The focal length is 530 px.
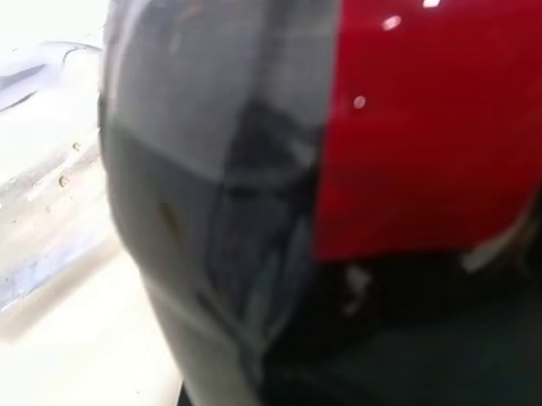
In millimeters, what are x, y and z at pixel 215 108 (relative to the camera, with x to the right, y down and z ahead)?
(-10, -18, 101)

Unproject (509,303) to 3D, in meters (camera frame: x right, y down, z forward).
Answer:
(0.040, 0.017, 0.086)

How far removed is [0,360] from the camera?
170 millimetres

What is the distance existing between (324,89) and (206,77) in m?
0.026

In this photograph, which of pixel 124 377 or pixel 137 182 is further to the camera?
pixel 124 377

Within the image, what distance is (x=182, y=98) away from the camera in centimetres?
10.7

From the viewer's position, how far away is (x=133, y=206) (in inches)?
4.33

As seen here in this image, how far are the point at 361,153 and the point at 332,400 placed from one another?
4.1 cm

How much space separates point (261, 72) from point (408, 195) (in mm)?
38

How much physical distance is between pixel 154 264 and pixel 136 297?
0.299ft

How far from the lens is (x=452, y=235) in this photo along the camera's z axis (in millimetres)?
88

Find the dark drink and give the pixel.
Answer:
(416, 368)

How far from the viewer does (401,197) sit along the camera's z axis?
0.088m

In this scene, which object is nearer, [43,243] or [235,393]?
[235,393]

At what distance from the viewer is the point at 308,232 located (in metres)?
0.088

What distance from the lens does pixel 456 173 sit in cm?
9.3

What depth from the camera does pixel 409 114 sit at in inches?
3.90

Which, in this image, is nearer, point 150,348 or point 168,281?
point 168,281
